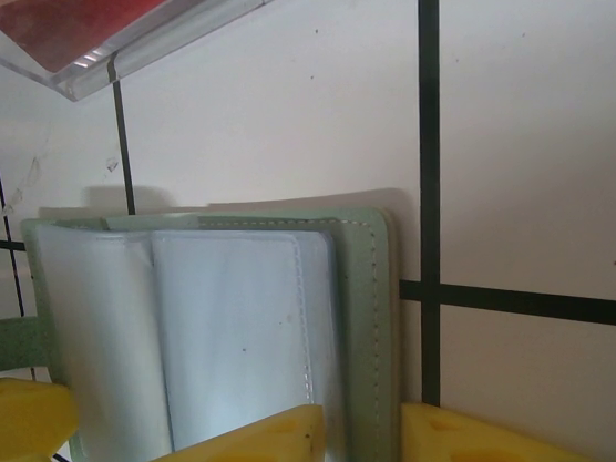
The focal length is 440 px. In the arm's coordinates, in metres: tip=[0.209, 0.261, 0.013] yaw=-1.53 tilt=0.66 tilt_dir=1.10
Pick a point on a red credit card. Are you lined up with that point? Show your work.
Red credit card: at (57, 27)
Going straight down, the gripper lands at: (362, 425)
Gap right in the picture: about -0.080 m
Gap up in the picture: about 0.092 m
Picture right, in the arm's axes = (cos(yaw), sin(yaw)) = (cos(-1.53), sin(-1.53)) = (0.041, -0.999)
Picture up, in the arm's axes = (-sin(yaw), cos(yaw)) = (0.999, 0.041)
Move = gap right * picture right + gap up * picture up = -0.080 * (0.041, -0.999) + 0.092 * (0.999, 0.041) = (0.089, 0.084) m
Goal = tip + move = (0.209, 0.261) + (0.089, 0.084) = (0.298, 0.345) m
Distance to move = sqrt(0.089^2 + 0.084^2) = 0.122 m
Lined up (within 0.02 m)? 0.122 >= 0.02, so no
